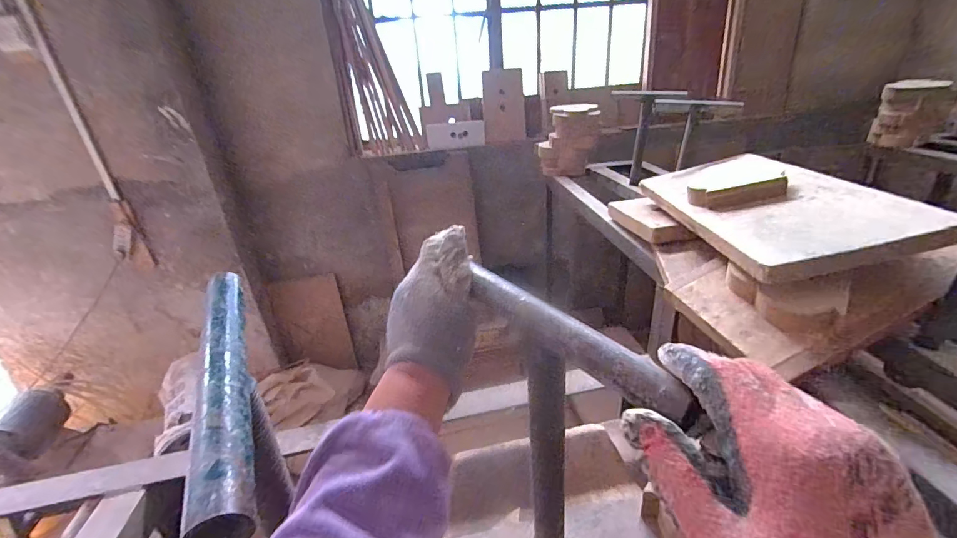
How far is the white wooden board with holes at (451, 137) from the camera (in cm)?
174.6
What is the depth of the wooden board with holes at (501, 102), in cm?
173.4
